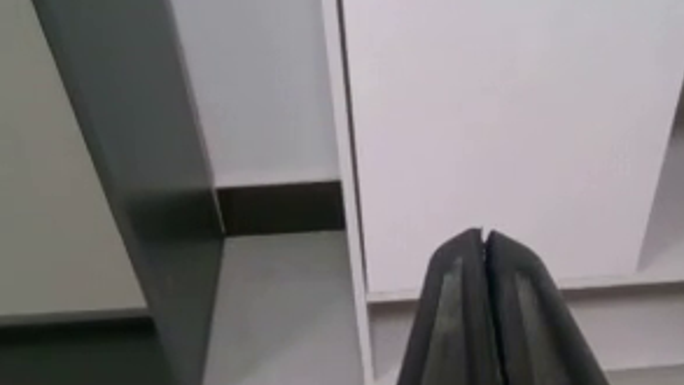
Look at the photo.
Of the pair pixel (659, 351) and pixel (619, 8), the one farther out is pixel (659, 351).
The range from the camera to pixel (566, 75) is 0.57 m.
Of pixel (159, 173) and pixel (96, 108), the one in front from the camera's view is pixel (96, 108).
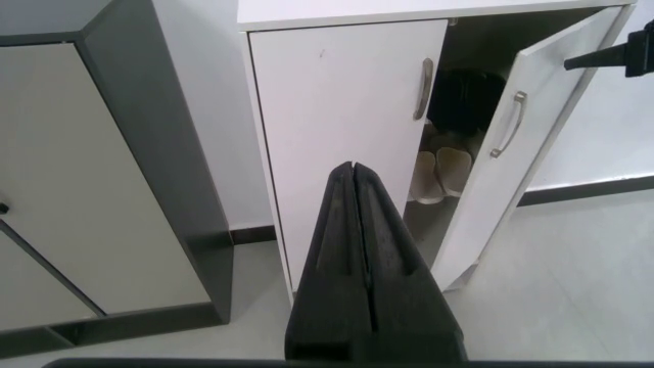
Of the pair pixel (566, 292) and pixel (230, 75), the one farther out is pixel (566, 292).
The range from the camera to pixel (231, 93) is 0.76 m.
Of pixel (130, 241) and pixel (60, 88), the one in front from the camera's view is pixel (60, 88).
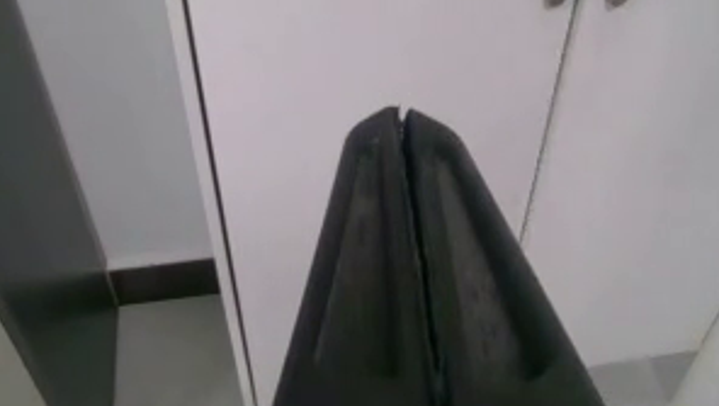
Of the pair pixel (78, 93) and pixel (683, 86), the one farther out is pixel (78, 93).
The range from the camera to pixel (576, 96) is 0.59 m.
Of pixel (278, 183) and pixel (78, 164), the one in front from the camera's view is pixel (278, 183).
